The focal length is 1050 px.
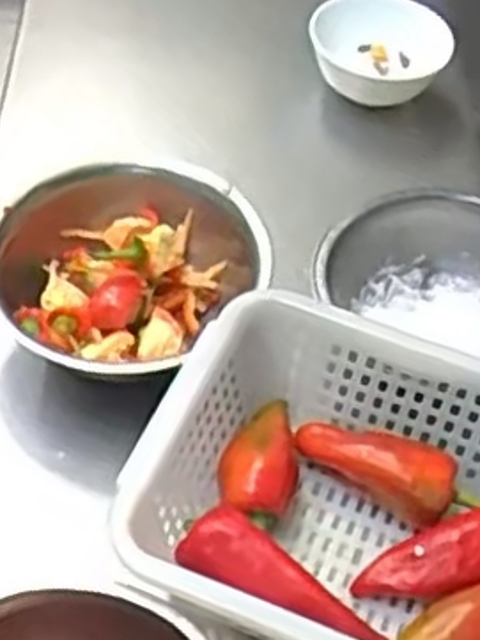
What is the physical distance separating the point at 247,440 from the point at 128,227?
17.4 centimetres

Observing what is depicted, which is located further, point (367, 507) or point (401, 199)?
point (401, 199)

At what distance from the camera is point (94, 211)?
0.689 metres

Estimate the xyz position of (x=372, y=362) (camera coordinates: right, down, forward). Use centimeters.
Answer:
(7.5, 2.4, 59.2)

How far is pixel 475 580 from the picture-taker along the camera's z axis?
54.5 cm

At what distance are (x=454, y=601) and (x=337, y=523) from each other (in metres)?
0.087

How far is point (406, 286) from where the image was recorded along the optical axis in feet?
2.290

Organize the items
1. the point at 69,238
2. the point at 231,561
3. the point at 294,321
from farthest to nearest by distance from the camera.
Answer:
1. the point at 69,238
2. the point at 294,321
3. the point at 231,561

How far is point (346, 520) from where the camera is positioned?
595mm

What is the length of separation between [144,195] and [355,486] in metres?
0.237

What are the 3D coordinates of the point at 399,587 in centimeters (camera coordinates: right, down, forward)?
(8.4, 14.1, 55.6)

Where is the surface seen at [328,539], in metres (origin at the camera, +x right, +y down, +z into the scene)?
(0.050, 0.124, 0.591)

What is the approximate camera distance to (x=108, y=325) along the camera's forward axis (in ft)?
2.095

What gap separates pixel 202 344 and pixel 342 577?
149mm

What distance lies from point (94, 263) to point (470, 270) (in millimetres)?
244

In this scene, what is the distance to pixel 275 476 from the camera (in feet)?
1.903

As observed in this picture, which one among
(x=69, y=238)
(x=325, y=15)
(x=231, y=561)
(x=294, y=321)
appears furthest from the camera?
(x=325, y=15)

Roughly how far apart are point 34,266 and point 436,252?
262 mm

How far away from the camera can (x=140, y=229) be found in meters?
0.673

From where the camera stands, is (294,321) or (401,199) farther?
(401,199)

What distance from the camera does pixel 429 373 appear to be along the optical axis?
1.909 feet

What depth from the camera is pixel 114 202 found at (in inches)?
27.03

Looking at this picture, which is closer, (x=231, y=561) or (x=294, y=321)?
(x=231, y=561)
